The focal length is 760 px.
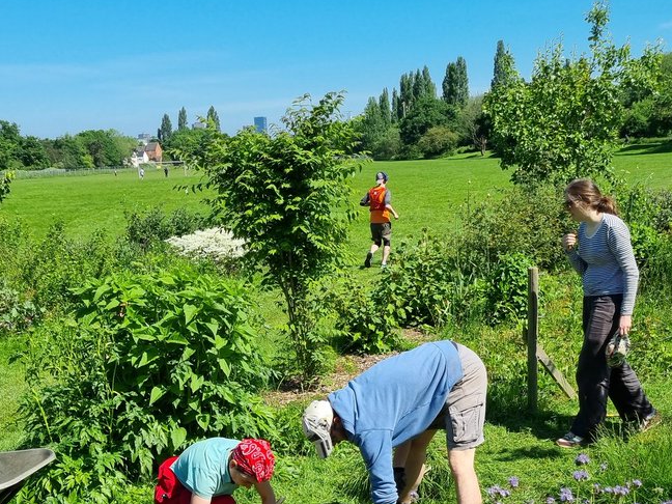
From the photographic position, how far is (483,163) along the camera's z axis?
5329 centimetres

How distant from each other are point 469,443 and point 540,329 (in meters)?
4.29

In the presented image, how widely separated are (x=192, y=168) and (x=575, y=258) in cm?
432

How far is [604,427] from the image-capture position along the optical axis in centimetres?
573

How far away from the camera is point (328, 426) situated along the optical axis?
3.83m

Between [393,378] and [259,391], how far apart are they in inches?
132

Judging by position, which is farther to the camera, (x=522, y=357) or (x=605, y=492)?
(x=522, y=357)

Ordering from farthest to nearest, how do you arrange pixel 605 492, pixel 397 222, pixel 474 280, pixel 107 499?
pixel 397 222
pixel 474 280
pixel 107 499
pixel 605 492

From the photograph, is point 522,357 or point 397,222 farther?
point 397,222

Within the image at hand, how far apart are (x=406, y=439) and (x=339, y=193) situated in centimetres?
394

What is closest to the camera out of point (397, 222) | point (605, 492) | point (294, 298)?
point (605, 492)

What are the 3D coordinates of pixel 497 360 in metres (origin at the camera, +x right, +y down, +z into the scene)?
(1.60, 1.08, 7.51)

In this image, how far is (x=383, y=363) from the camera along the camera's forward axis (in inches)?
169

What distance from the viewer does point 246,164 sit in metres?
7.64

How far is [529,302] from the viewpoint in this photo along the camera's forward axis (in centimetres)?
657

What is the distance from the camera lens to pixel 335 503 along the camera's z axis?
17.4 ft

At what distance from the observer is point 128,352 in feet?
18.0

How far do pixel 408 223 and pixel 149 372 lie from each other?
17.1 meters

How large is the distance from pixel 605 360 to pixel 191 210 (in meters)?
17.6

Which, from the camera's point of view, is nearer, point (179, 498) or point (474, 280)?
point (179, 498)

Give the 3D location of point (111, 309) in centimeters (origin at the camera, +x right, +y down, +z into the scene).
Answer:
(-167, 43, 561)

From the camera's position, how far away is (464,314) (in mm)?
9217

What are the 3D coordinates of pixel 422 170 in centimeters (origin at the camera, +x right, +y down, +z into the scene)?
(556, -513, 4995)
